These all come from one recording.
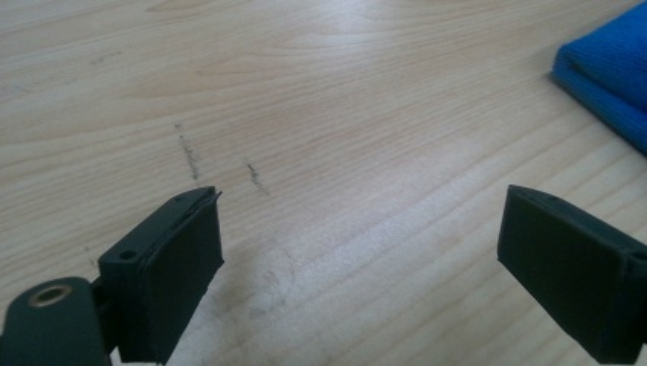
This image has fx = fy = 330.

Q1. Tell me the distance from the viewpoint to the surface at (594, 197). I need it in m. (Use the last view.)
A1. around 0.137 meters

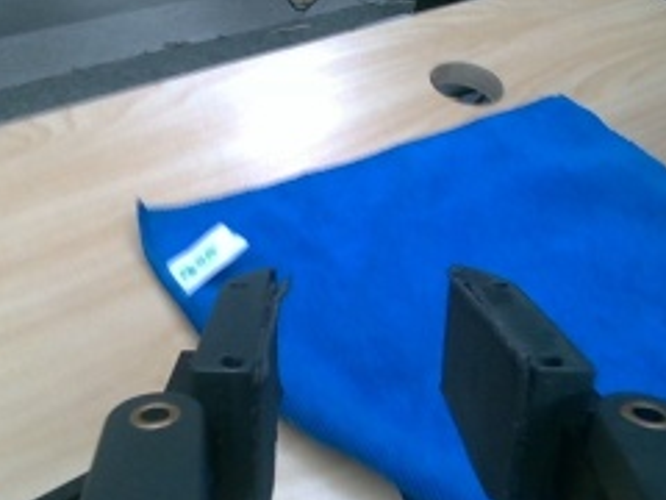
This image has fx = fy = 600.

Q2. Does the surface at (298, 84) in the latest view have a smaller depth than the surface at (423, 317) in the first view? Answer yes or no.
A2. no

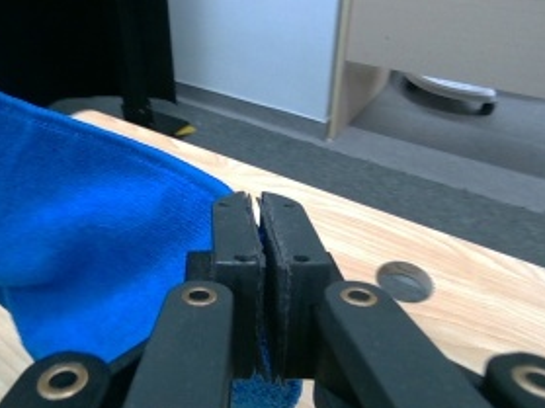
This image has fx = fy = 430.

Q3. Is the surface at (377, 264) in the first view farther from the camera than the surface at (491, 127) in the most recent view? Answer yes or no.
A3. no

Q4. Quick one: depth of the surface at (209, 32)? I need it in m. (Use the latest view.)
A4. around 1.731 meters

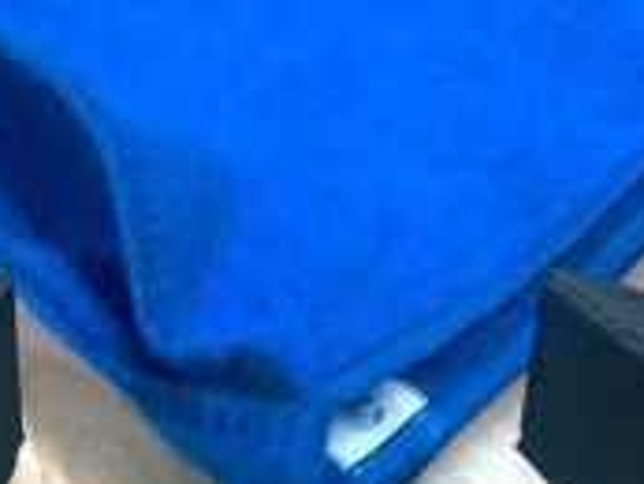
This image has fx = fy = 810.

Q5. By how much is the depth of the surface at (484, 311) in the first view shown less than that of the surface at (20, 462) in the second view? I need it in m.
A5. 0.091 meters

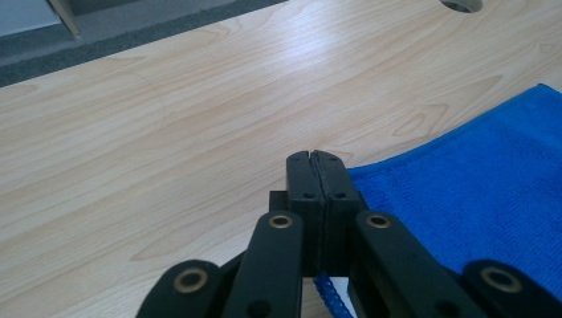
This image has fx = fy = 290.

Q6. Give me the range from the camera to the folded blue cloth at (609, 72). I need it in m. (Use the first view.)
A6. around 0.145 meters

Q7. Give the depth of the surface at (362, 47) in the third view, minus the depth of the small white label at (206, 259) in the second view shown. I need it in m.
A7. 1.205 meters

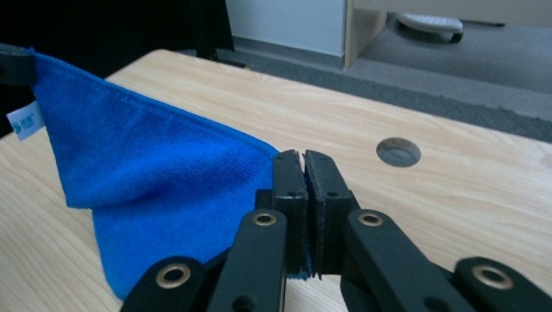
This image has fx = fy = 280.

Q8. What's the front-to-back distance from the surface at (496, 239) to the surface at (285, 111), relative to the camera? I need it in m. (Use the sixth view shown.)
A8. around 0.165 meters

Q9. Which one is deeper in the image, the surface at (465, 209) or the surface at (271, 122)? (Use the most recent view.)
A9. the surface at (271, 122)

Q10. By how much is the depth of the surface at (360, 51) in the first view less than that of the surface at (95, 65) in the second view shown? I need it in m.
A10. 1.175 meters

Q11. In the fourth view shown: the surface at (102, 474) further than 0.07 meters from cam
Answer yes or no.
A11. yes

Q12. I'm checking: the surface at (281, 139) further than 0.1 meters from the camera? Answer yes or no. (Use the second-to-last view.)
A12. yes

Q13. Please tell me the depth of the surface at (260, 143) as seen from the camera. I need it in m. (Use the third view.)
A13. around 1.684 meters

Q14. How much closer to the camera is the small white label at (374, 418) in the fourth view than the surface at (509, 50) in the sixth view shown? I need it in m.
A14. 1.343 meters

